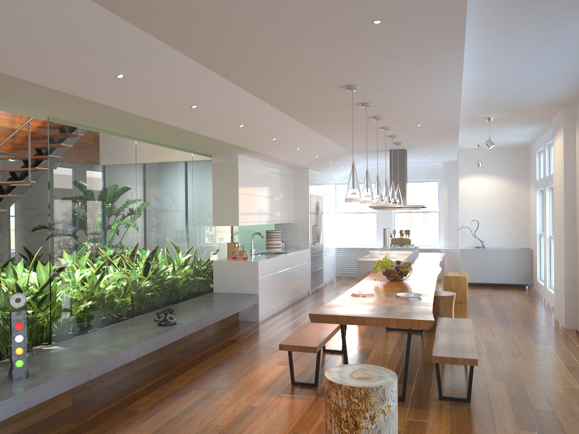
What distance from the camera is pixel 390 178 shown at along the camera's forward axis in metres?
8.57

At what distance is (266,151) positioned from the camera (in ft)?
22.2

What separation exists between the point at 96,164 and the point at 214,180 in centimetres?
234

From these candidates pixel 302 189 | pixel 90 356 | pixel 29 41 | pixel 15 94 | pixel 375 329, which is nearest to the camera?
pixel 29 41

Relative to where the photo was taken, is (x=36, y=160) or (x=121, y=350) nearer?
(x=121, y=350)

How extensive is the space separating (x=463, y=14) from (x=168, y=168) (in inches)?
156

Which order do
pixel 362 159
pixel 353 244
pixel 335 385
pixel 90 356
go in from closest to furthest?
pixel 335 385 → pixel 90 356 → pixel 362 159 → pixel 353 244

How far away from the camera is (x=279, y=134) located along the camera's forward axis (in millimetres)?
6162

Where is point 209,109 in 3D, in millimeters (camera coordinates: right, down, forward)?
(-724, -975, 4539)

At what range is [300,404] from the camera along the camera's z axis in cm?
379

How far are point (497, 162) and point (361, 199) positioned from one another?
683 centimetres

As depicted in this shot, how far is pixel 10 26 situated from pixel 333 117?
144 inches

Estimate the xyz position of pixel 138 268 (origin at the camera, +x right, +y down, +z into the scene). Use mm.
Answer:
(-1601, 542, 5307)

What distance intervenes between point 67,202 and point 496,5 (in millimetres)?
3626

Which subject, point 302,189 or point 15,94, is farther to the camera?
point 302,189

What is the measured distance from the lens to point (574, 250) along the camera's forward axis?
6114 mm

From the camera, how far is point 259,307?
6.75 meters

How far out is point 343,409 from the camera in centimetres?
304

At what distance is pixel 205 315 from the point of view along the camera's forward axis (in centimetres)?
535

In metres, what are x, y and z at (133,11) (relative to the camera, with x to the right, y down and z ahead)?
(-0.83, -1.09, 2.66)

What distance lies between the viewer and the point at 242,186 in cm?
694

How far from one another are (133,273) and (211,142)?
5.55ft
